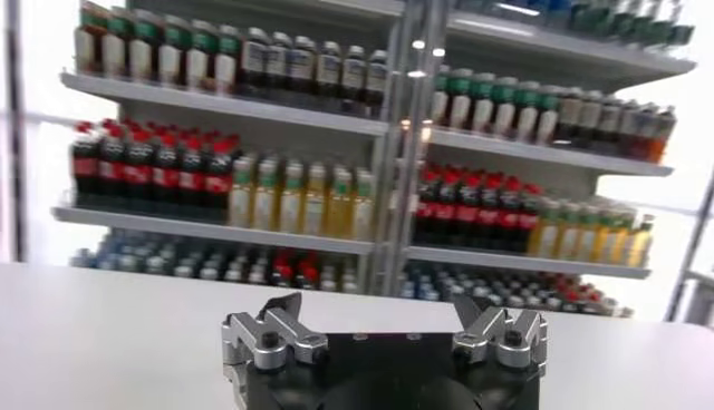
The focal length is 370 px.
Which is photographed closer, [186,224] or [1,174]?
[186,224]

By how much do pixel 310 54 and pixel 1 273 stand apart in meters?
0.846

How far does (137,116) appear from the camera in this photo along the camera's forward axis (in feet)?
4.267

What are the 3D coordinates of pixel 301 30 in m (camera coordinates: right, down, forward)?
(-0.195, -0.636, 1.294)

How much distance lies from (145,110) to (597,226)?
161.0 cm

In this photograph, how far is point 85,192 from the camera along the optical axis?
1022 mm

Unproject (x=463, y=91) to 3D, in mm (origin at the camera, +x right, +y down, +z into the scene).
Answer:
(327, -365, 1126)

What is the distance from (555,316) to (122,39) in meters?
1.215

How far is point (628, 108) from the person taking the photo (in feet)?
3.929

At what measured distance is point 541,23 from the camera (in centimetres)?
115.5

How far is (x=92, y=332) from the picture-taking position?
0.391 meters

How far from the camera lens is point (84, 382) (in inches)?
12.74

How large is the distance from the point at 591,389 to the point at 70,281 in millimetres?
667

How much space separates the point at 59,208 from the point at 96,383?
900 mm

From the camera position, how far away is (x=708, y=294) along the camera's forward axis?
3.484 ft

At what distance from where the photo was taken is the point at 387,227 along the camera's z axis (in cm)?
103.8

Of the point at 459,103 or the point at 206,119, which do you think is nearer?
the point at 459,103

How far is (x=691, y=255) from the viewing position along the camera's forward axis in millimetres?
1158

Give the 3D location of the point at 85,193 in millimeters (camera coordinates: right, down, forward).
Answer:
(-762, -49, 1023)

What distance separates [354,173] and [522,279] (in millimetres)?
787

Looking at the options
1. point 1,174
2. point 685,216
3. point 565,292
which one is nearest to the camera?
point 565,292

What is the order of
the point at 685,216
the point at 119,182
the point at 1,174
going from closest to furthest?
1. the point at 119,182
2. the point at 1,174
3. the point at 685,216
